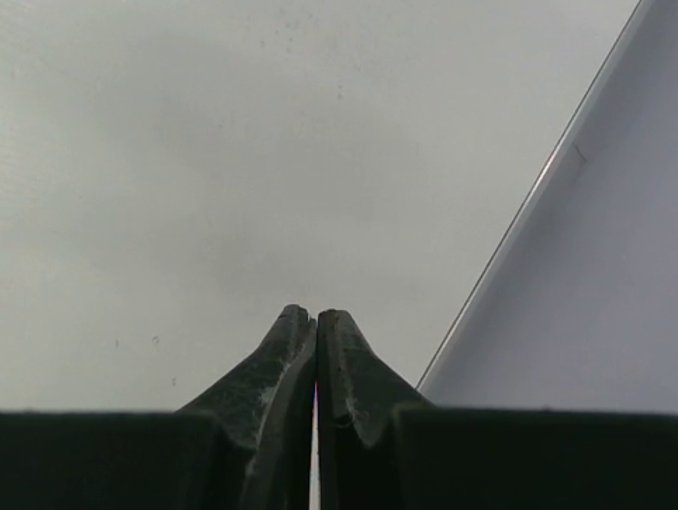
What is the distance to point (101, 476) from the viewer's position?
0.03m

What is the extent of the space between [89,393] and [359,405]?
0.787ft

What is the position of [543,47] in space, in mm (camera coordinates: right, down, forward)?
(114, -116, 308)

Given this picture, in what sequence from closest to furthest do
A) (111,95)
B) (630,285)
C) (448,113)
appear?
(111,95)
(448,113)
(630,285)

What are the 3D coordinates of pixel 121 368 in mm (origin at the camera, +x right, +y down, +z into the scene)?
(-111, 58, 279)

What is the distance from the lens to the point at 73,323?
0.848 ft

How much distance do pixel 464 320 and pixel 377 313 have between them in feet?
0.24

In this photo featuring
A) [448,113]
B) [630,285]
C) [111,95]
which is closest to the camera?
[111,95]

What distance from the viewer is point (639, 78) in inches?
13.74

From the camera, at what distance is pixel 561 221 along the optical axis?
1.231ft

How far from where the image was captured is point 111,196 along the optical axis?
241mm

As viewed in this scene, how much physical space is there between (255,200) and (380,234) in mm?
78

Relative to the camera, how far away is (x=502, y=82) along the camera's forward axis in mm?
306

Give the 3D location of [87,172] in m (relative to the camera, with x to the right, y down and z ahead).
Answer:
(-0.108, -0.035, 0.233)

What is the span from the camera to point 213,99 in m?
0.24

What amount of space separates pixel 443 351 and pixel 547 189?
12.8 cm

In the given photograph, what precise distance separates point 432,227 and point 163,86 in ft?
0.56

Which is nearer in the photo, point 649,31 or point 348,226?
point 348,226

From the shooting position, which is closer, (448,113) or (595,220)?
(448,113)

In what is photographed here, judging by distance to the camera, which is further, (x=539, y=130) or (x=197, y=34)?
(x=539, y=130)

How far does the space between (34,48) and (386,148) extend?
0.548ft

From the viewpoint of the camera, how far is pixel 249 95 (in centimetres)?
24.9

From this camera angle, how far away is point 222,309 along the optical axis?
0.29 metres
